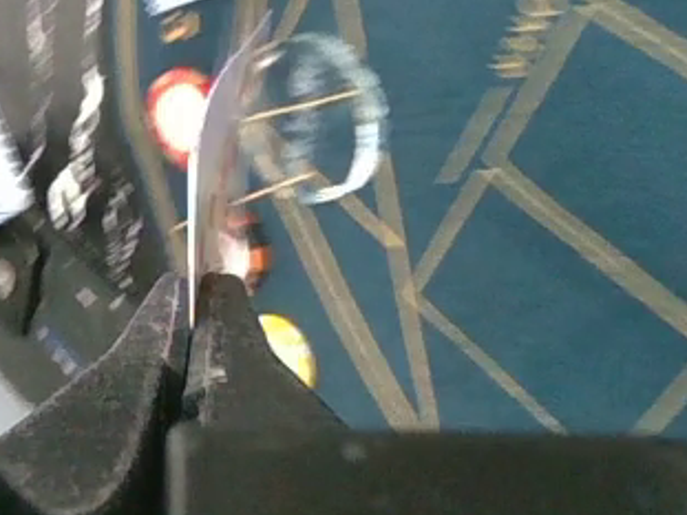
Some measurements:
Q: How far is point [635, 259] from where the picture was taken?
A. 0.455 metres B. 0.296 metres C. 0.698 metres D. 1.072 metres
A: B
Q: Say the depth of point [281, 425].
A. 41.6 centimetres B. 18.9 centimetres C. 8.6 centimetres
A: C
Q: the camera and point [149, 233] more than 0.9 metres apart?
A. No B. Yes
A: A
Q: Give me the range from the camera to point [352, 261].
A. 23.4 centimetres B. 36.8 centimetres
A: B
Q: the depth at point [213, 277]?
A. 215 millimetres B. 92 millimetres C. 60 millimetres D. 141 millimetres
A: D
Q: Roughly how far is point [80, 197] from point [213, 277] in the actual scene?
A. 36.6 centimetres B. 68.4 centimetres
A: A
